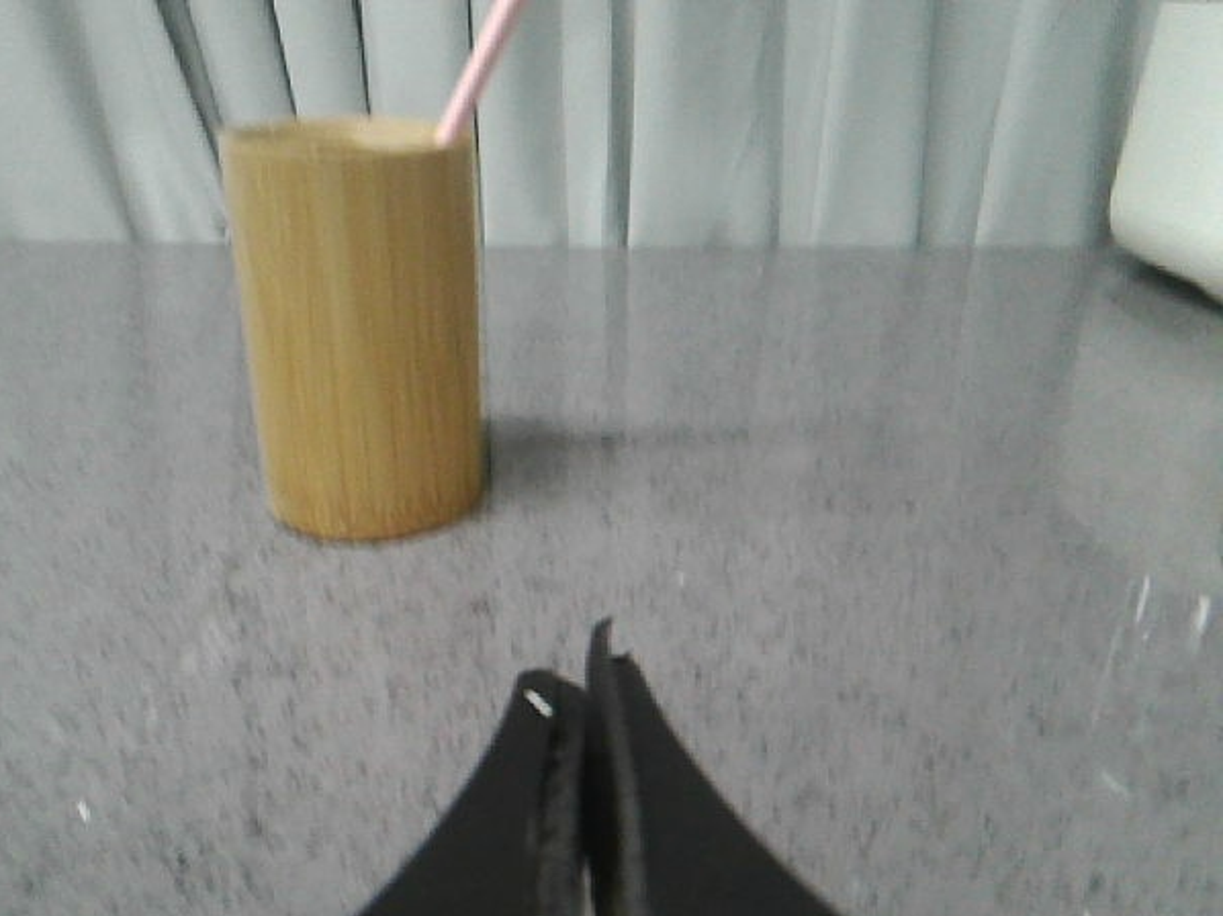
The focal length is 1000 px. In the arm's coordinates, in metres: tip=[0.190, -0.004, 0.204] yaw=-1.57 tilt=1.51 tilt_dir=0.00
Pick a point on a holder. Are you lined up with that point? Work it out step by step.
Holder: at (354, 328)
Where the gripper would land if lowered vertically: below the image
Error right in the image ≈ -0.071 m
Error up in the image ≈ 0.214 m
Image right, in the arm's axes = (cos(yaw), sin(yaw)) = (cos(-1.57), sin(-1.57)) = (0.001, -1.000)
Image up, in the arm's axes = (-sin(yaw), cos(yaw)) = (1.000, 0.001)
Move = error right * image right + error up * image up = -0.071 * (0.001, -1.000) + 0.214 * (1.000, 0.001) = (0.214, 0.071) m
Goal = tip + move = (0.190, -0.004) + (0.214, 0.071) = (0.404, 0.067) m
Length of the move = sqrt(0.214^2 + 0.071^2) = 0.225 m
Lined up (within 0.02 m)? 0.225 >= 0.02, so no
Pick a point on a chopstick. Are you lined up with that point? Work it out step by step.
Chopstick: at (479, 70)
Where the gripper would land if lowered vertically: below the image
Error right in the image ≈ -0.028 m
Error up in the image ≈ 0.255 m
Image right, in the arm's axes = (cos(yaw), sin(yaw)) = (cos(-1.57), sin(-1.57)) = (0.001, -1.000)
Image up, in the arm's axes = (-sin(yaw), cos(yaw)) = (1.000, 0.001)
Move = error right * image right + error up * image up = -0.028 * (0.001, -1.000) + 0.255 * (1.000, 0.001) = (0.255, 0.028) m
Goal = tip + move = (0.190, -0.004) + (0.255, 0.028) = (0.445, 0.024) m
Length of the move = sqrt(0.255^2 + 0.028^2) = 0.257 m
Lined up (within 0.02 m)? 0.257 >= 0.02, so no
